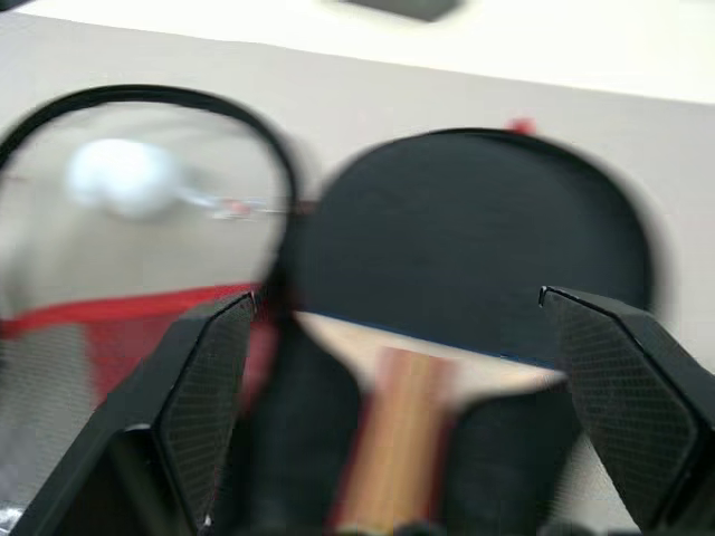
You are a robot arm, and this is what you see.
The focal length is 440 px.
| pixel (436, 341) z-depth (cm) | 21 |
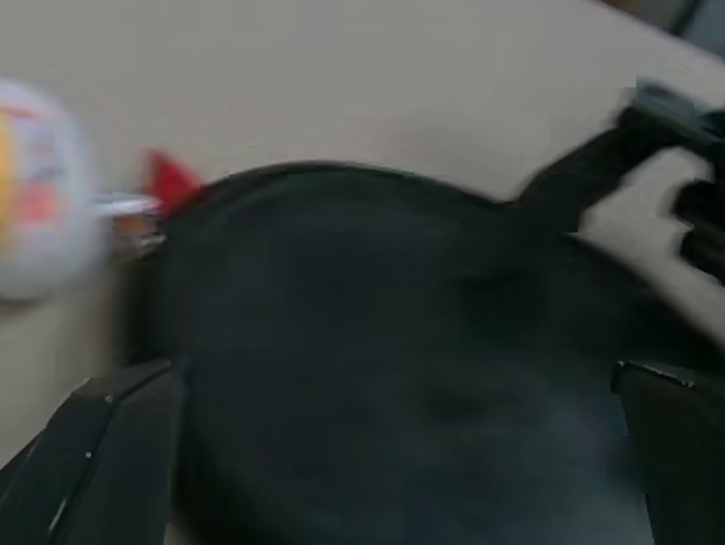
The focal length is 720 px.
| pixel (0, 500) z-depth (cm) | 6 |
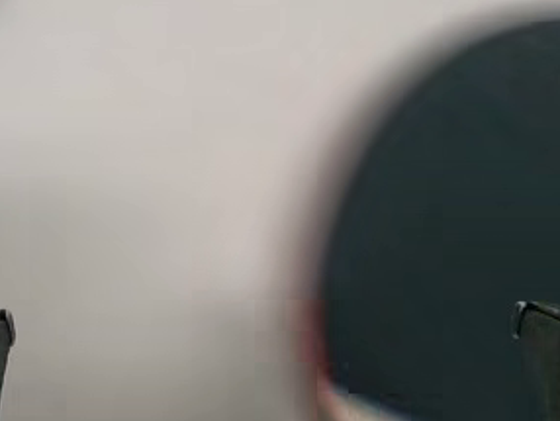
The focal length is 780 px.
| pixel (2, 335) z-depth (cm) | 10 |
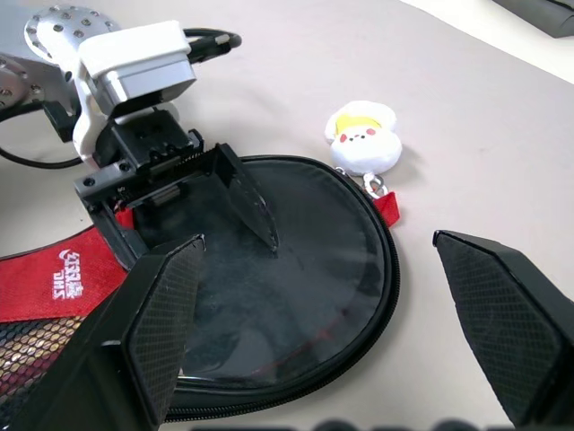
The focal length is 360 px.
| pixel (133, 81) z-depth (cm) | 16 |
